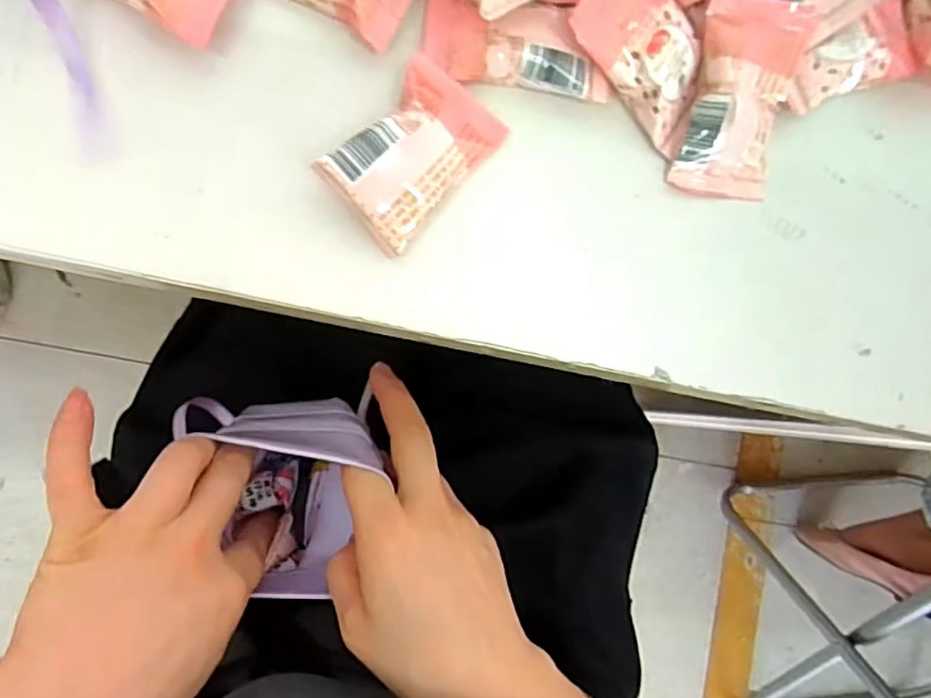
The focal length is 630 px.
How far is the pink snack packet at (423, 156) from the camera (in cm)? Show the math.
Endpoints: (468, 90), (353, 210)
Real size ≈ 5.9 cm
Apparent size = √((468 - 353)² + (210 - 90)²) = 166 px
Distance from the camera = focal length · real size / apparent size = 630 · 5.9 / 166 = 22.4 cm
